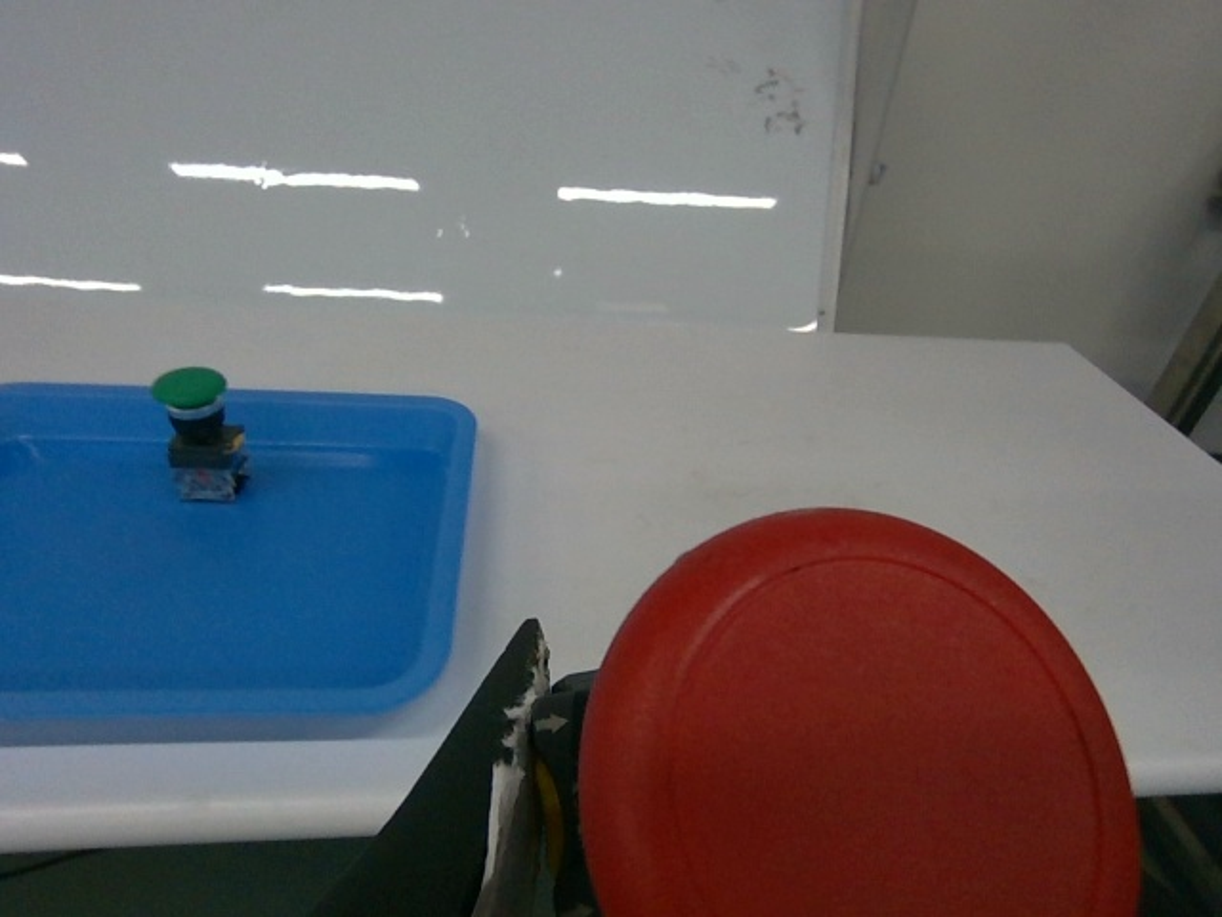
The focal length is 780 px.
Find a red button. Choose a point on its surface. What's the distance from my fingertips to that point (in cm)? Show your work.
Where the fingertips would meet: at (697, 653), depth ~ 10.0 cm
Red button: at (860, 726), depth ~ 6.0 cm
Ahead = object depth - fingertip depth = 6.0 - 10.0 = -4.0 cm
Right of the fingertips ~ 0.9 cm
Down from the fingertips ~ -0.3 cm
Total distance = sqrt(ahead**2 + right**2 + down**2) = sqrt((-4.0)**2 + 0.9**2 + (-0.3)**2) = 4.1 cm
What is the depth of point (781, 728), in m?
0.065
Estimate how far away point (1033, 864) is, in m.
0.062
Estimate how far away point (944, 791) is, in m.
0.060
